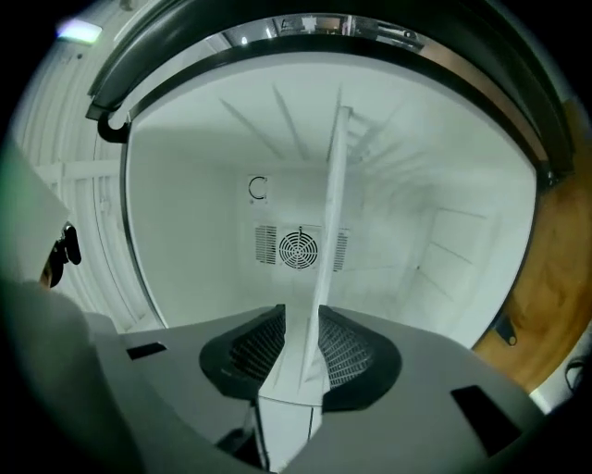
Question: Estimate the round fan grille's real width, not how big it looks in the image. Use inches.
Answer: 3.2 inches

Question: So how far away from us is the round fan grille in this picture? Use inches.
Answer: Looks like 11.2 inches.

